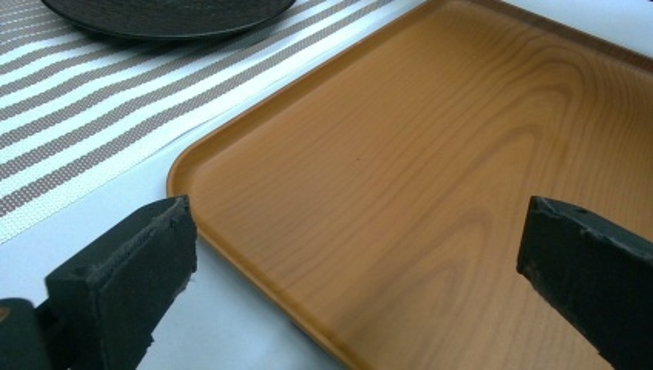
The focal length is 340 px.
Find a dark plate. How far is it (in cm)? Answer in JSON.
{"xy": [162, 19], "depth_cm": 26.4}
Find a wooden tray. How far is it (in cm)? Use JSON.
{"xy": [361, 187], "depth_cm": 18.8}
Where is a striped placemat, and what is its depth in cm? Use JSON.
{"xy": [105, 96], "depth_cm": 21.6}
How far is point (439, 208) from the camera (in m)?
0.185
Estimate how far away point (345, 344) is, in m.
0.137
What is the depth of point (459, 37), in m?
0.308
